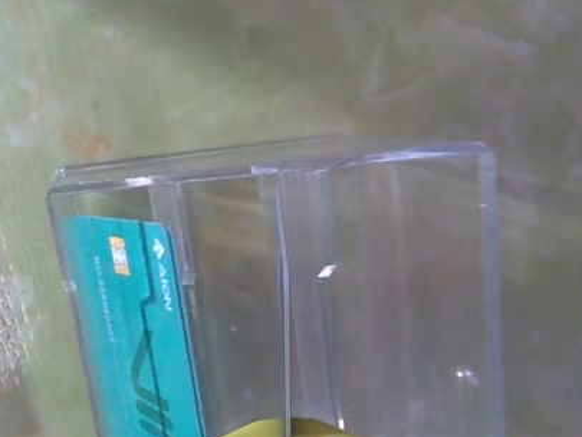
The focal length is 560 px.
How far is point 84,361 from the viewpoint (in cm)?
18.8

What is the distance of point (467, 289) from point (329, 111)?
72 mm

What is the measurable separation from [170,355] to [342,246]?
0.07 m

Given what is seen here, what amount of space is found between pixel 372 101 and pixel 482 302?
7.4cm

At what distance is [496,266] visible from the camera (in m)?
0.18

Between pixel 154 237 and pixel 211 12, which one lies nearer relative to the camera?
pixel 154 237

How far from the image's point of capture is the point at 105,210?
17.9cm

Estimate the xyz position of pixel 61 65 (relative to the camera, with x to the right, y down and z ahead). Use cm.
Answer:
(-7.1, -4.7, 17.1)

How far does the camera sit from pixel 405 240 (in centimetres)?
17.8

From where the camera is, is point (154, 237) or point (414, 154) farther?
point (414, 154)

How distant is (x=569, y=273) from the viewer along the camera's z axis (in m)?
0.18

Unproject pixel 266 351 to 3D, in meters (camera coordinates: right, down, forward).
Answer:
(-0.008, 0.044, 0.183)

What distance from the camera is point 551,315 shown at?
0.18 metres

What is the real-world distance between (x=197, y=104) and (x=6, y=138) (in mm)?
62

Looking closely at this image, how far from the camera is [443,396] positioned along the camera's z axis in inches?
7.38

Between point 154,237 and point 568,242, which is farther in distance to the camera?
point 568,242

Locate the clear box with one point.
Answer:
(390,299)

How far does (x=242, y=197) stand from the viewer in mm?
176
